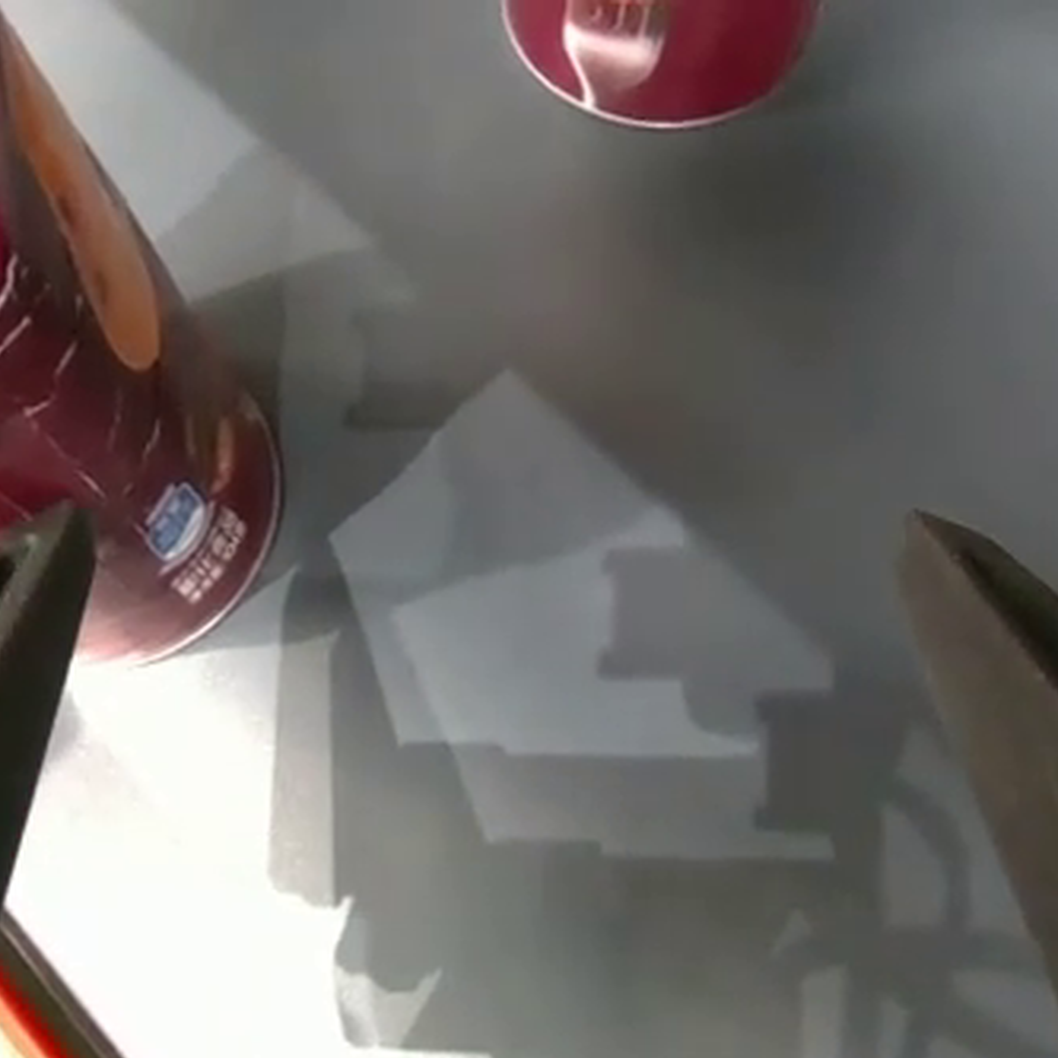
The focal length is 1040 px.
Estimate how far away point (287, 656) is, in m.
0.206
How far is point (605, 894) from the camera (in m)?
0.191
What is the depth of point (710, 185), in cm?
23.5
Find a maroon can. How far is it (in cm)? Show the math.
Location: (659, 61)
Edge pixels: (529, 63), (792, 63)
Span in pixels = 792 − 529 = 263 px
Real span ≈ 5.6 cm
Depth = focal length × real span ÷ span in pixels = 1040 × 5.6 ÷ 263 = 22.1 cm
